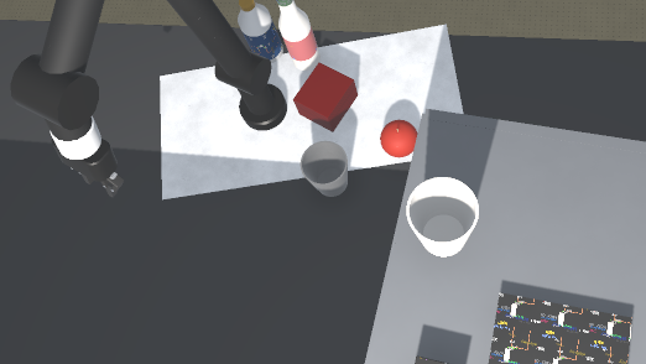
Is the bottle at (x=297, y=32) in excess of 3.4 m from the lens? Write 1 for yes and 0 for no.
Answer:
0
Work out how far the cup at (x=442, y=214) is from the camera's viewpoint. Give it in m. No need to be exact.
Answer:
The cup at (x=442, y=214) appears at a camera distance of 0.9 m.
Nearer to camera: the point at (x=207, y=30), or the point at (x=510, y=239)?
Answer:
When the point at (x=207, y=30) and the point at (x=510, y=239) are compared by distance to the camera, the closer is the point at (x=510, y=239).
